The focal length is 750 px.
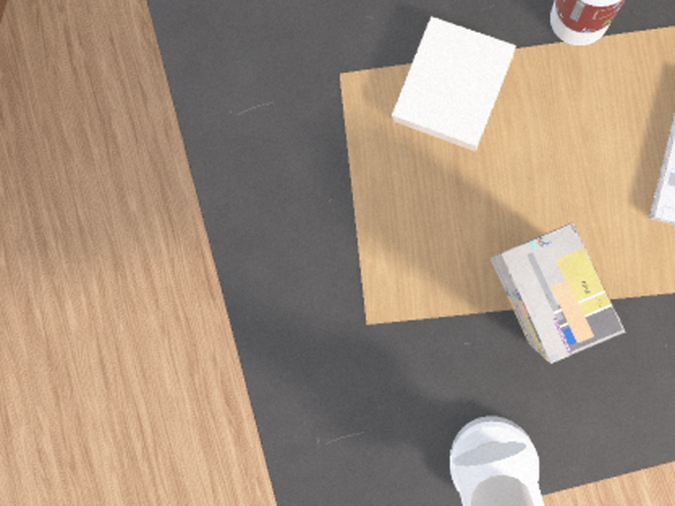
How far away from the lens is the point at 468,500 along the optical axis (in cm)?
62.0

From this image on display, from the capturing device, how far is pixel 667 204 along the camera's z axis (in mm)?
713

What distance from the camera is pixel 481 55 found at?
73.3cm

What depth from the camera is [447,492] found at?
0.77 metres

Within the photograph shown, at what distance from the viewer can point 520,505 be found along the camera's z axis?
20.98 inches

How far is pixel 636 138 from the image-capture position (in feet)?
2.43
